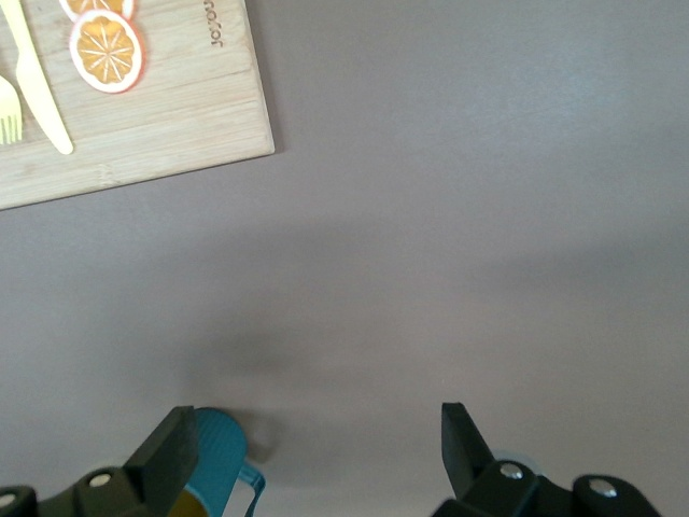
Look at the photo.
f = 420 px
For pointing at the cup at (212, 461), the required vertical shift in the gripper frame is down.
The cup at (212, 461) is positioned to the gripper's left.
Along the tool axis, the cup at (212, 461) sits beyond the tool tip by 16 cm.
